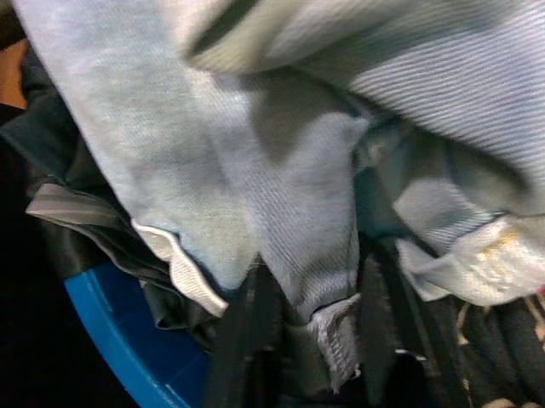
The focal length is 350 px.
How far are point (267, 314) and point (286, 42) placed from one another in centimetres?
5.5

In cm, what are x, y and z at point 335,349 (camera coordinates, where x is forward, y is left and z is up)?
(8.9, -1.5, -3.7)

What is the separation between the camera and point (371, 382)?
7.4cm

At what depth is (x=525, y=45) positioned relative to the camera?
0.200 ft

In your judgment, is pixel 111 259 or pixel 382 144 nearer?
pixel 382 144

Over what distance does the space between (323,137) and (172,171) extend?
0.04 m

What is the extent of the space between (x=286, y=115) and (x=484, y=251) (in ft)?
0.19

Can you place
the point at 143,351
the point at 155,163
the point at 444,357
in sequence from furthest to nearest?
1. the point at 143,351
2. the point at 155,163
3. the point at 444,357

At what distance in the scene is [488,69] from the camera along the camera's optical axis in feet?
0.20

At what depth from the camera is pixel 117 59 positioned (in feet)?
0.27

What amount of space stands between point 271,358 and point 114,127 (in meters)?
0.07

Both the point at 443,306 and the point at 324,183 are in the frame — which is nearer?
the point at 324,183

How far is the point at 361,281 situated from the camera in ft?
0.29

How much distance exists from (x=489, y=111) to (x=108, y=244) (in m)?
0.15

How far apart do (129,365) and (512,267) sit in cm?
13.9

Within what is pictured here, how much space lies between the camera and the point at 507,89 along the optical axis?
6.1 cm

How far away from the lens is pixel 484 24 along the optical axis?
2.32 inches

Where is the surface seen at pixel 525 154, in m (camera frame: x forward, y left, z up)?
(0.063, -0.045, 0.009)

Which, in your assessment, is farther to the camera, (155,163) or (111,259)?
(111,259)

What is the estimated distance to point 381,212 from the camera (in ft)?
0.31

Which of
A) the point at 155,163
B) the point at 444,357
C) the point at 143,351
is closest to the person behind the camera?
the point at 444,357

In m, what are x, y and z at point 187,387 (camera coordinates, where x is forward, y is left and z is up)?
(0.143, 0.036, -0.074)

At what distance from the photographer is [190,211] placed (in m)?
0.10
